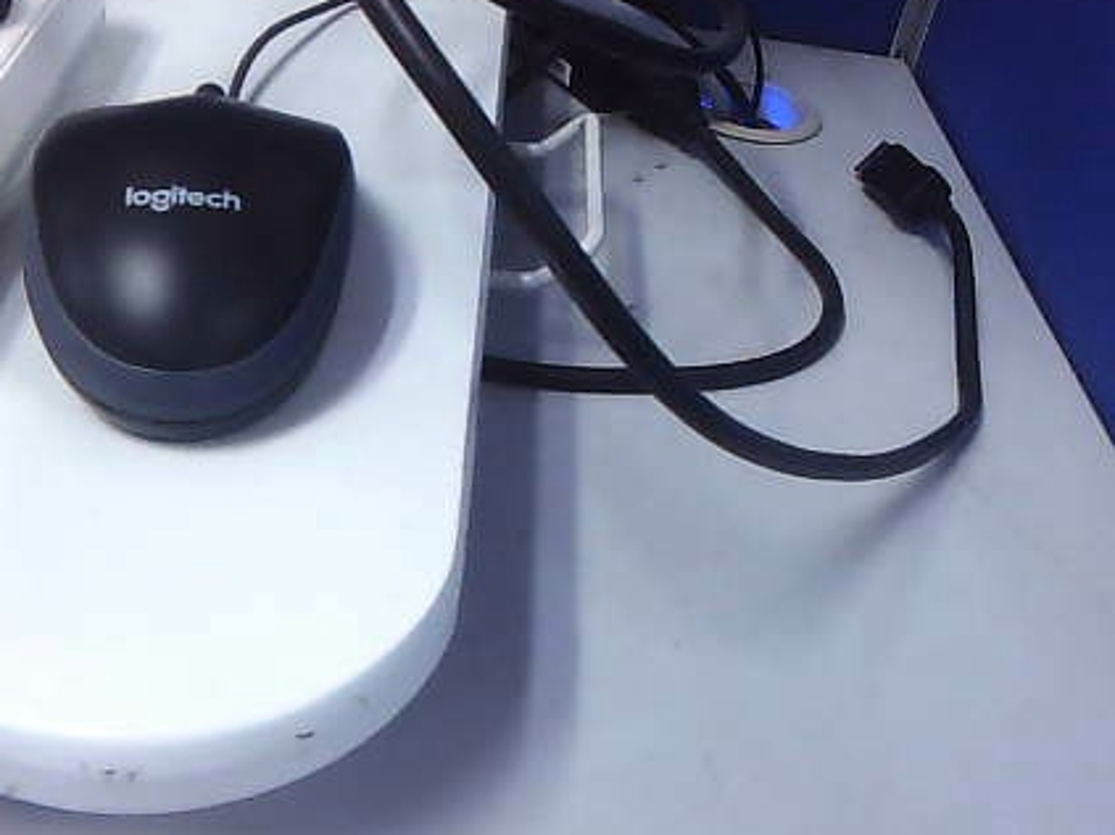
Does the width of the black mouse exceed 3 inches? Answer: No.
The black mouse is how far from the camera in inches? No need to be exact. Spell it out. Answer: Eight inches.
